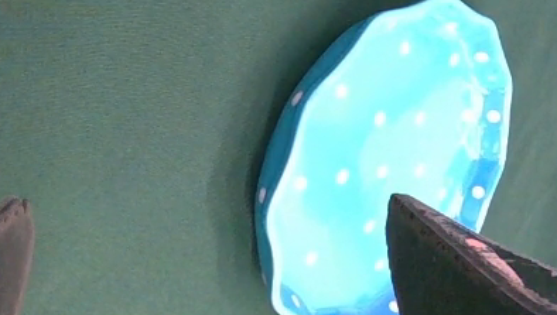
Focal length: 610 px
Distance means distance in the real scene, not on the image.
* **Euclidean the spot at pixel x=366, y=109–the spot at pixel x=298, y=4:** 7.2 cm.
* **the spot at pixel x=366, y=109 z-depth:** 31.7 cm.
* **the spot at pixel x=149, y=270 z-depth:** 26.4 cm.
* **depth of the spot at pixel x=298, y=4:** 27.2 cm.
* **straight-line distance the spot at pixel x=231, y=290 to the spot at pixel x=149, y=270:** 5.4 cm.
